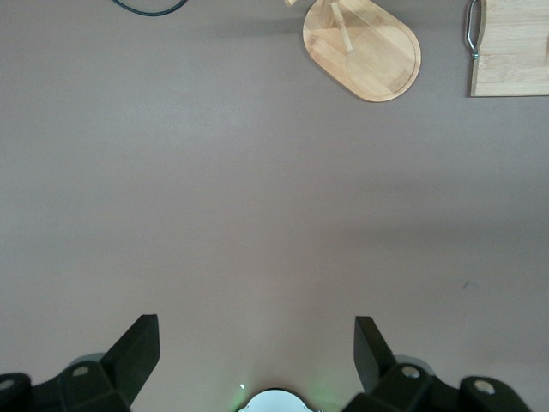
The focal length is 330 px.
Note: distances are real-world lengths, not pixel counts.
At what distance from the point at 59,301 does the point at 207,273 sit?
13.32 inches

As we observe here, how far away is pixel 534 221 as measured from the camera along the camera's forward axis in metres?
0.624

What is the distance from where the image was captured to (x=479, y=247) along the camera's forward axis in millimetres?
640

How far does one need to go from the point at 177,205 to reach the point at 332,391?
519mm

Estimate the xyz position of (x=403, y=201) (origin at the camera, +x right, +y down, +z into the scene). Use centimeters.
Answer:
(24.0, -1.6, 63.1)

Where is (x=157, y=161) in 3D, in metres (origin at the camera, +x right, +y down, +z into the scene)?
(-0.232, -0.093, 0.644)

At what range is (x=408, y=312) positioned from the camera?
674mm

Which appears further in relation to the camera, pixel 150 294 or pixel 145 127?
pixel 150 294

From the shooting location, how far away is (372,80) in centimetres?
58.3

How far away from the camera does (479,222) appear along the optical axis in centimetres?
63.1

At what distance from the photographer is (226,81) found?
607mm

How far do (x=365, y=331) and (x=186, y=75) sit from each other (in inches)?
23.45

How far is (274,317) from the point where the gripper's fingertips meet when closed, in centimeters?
55.4

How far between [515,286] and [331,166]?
1.430 feet

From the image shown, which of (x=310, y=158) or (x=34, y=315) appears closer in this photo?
(x=310, y=158)

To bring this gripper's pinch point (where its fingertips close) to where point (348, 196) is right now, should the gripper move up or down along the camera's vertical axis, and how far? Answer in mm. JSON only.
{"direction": "up", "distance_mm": 88}

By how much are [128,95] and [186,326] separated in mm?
481

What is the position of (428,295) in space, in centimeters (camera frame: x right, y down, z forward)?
(30.4, 17.3, 66.5)

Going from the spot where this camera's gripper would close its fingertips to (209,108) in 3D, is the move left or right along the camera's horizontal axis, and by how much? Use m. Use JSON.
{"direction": "left", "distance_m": 0.115}

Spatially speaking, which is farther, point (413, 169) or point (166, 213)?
point (166, 213)

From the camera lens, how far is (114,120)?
633mm

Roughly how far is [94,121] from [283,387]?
0.675 metres

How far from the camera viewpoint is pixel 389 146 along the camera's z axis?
613 mm

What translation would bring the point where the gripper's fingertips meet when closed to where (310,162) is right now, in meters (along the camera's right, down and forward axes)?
(0.072, -0.151, 0.463)

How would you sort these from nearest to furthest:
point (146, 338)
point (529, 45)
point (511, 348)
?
1. point (146, 338)
2. point (529, 45)
3. point (511, 348)

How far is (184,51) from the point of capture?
601mm

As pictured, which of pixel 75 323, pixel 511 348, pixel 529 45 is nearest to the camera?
pixel 529 45
